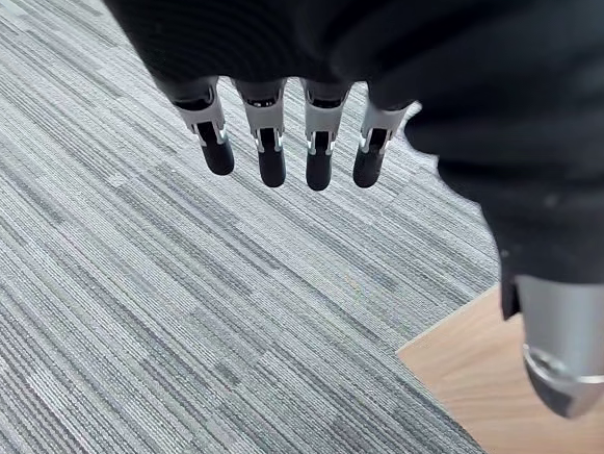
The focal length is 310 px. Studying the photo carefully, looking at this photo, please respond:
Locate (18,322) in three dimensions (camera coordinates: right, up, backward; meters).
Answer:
(-0.462, -0.155, -0.509)

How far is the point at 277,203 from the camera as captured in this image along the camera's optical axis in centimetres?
74.0

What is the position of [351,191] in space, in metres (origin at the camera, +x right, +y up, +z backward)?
(0.127, 0.091, -0.798)

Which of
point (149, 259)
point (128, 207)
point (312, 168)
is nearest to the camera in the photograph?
point (312, 168)

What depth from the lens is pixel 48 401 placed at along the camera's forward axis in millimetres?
452

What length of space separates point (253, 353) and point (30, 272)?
42.3 centimetres

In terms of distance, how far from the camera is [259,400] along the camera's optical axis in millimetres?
494

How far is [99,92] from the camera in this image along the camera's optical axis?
0.879 m

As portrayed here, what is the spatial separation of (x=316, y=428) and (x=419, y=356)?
19.8 centimetres

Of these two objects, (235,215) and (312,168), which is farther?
(235,215)

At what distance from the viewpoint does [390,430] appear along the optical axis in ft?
1.619

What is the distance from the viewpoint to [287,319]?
0.581m

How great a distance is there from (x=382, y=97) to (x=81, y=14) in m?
1.457

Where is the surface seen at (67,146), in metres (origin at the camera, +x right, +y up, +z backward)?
(-0.551, 0.188, -0.754)

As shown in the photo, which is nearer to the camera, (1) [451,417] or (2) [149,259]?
(1) [451,417]

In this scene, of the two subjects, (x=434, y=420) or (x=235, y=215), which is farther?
(x=235, y=215)

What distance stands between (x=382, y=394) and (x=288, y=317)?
210 mm

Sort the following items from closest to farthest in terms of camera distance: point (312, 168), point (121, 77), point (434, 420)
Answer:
point (312, 168)
point (434, 420)
point (121, 77)

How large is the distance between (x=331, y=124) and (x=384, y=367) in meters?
0.525

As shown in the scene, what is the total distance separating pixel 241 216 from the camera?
705 mm

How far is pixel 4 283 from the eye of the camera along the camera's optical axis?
1.781 feet

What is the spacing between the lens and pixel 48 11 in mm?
1075

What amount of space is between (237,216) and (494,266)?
0.605 m
